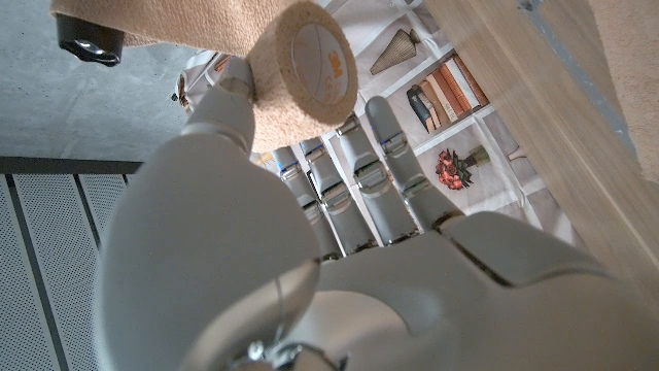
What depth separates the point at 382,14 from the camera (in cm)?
63.0

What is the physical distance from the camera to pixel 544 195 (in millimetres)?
496

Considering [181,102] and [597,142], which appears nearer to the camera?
[597,142]

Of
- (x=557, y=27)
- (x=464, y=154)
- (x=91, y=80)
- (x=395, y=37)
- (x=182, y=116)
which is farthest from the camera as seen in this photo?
(x=182, y=116)

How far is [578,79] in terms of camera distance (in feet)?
0.91

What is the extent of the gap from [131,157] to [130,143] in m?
0.12

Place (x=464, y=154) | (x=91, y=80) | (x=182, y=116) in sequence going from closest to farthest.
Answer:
(x=464, y=154) < (x=91, y=80) < (x=182, y=116)

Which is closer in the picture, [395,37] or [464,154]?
[464,154]

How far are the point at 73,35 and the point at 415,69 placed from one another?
63.4 cm

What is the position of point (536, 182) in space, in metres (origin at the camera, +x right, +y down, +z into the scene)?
(0.464, -0.017, 0.501)

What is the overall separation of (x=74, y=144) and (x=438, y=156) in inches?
62.56

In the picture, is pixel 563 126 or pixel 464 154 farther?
pixel 464 154

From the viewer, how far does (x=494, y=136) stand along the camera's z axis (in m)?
0.53

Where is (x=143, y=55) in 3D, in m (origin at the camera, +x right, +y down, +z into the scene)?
(-0.720, -0.498, 0.913)

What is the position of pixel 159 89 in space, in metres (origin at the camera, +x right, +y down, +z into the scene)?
(-0.774, -0.439, 1.073)

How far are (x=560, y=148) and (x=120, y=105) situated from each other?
4.965ft

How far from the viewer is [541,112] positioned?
0.37 metres

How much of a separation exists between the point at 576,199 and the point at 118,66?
1434 millimetres

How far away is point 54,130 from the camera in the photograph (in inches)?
39.15

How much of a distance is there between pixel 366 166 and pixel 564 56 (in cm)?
33.9

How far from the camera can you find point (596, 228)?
408mm

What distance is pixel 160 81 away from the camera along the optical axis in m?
1.04

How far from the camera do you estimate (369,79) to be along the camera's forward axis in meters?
0.65
